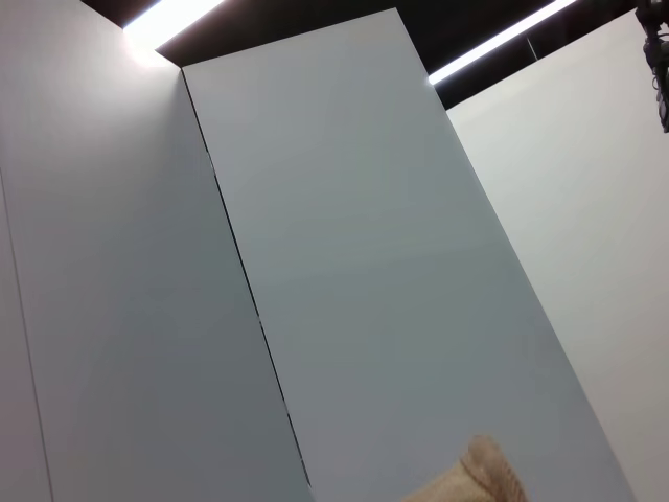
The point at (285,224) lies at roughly one hundred six centimetres from the camera.
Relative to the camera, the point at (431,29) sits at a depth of three hundred forty centimetres.
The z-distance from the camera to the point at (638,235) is two hundred twenty-two centimetres.
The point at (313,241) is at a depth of one hundred four centimetres.
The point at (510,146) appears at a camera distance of two hundred sixty-four centimetres.
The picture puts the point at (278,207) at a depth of one hundred seven centimetres.
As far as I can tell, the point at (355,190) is one hundred seven centimetres from the camera.
